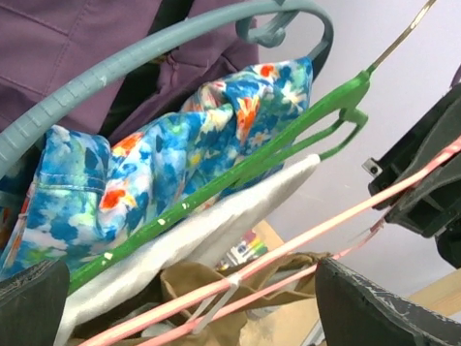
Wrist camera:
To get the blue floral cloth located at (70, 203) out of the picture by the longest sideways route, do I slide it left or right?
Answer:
right
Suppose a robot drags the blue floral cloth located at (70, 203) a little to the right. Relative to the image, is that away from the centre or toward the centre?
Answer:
toward the centre
